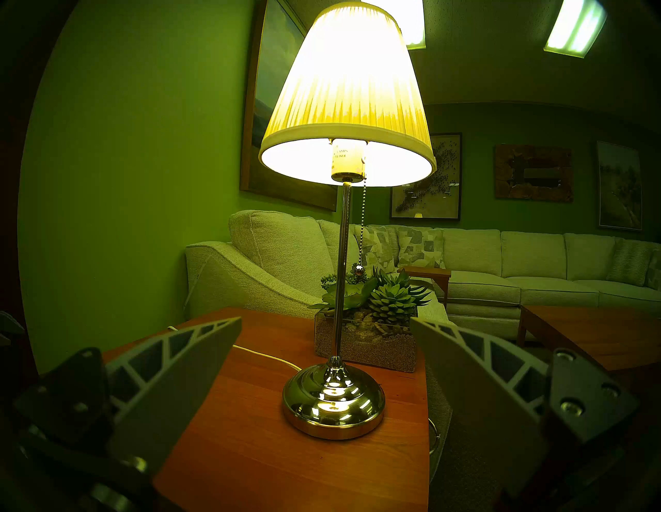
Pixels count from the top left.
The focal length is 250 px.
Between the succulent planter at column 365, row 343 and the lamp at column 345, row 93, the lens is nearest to the lamp.
